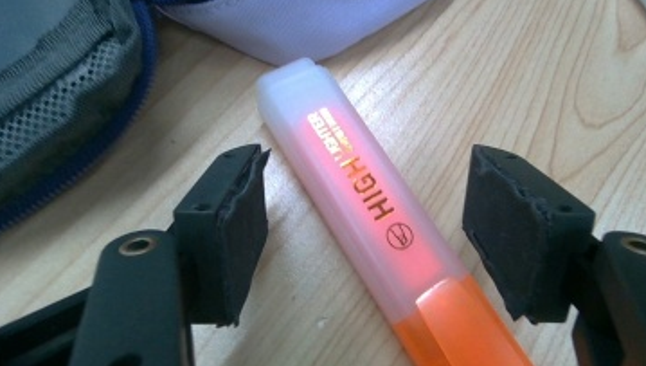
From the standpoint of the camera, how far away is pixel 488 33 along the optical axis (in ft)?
0.48

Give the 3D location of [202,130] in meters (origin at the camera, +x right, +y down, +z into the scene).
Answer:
(-0.039, -0.017, 0.129)

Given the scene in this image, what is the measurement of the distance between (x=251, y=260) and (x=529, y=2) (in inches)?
5.90

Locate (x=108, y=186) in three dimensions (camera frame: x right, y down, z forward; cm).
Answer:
(-6.5, 0.1, 12.1)

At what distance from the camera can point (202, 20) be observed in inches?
4.77

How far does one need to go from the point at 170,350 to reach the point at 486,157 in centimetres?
7.6

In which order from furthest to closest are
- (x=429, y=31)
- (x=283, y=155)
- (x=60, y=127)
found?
(x=429, y=31)
(x=283, y=155)
(x=60, y=127)

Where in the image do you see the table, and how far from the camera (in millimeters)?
(555, 100), 135 millimeters

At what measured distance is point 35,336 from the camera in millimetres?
66

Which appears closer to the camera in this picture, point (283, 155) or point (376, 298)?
point (376, 298)

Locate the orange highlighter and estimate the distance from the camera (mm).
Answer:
(384, 253), 98 mm

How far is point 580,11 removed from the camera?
5.99 inches

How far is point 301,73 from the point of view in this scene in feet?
0.39

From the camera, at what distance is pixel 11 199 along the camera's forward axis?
103mm

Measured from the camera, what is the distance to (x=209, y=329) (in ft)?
0.35

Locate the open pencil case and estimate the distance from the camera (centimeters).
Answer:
[42,80], 10.1 centimeters

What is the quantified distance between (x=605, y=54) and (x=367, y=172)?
0.11 m

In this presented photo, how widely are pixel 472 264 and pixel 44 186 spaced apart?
0.12m

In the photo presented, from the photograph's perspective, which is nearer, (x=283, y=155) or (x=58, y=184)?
(x=58, y=184)

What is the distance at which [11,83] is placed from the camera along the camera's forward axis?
10.2 centimetres
